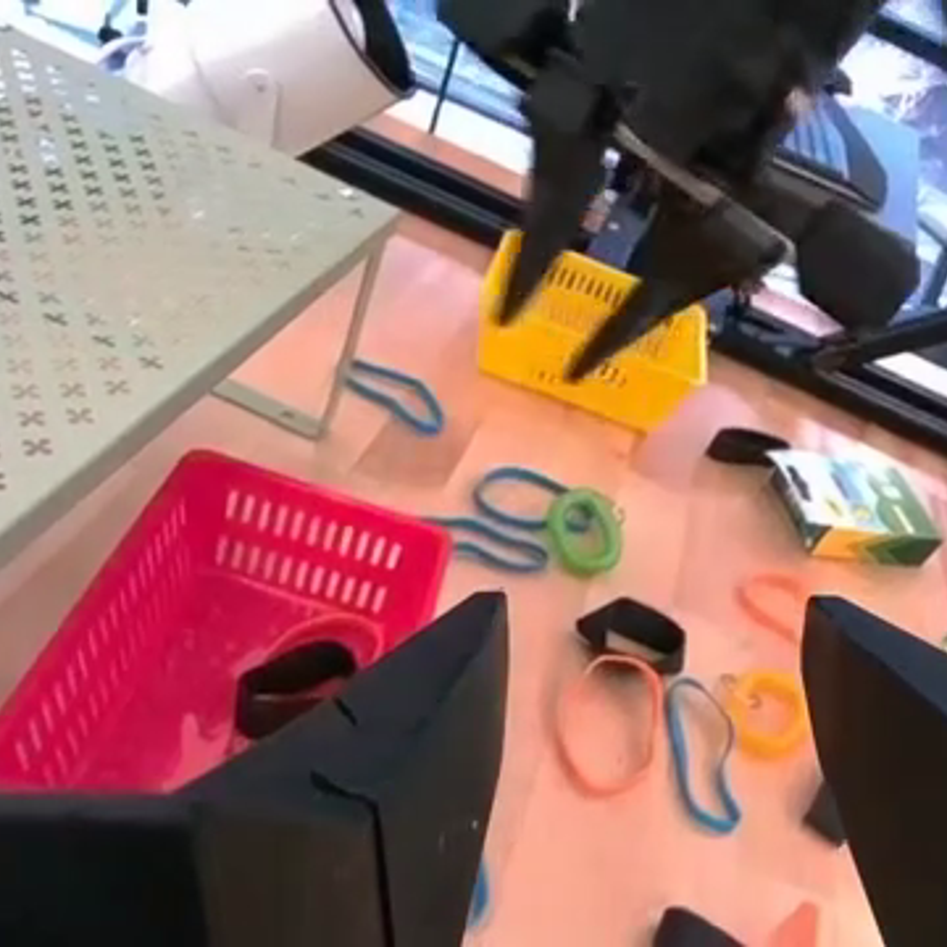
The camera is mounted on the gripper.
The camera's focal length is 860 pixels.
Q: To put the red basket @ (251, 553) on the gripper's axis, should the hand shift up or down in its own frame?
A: down
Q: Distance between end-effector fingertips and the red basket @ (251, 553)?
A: 0.298 meters
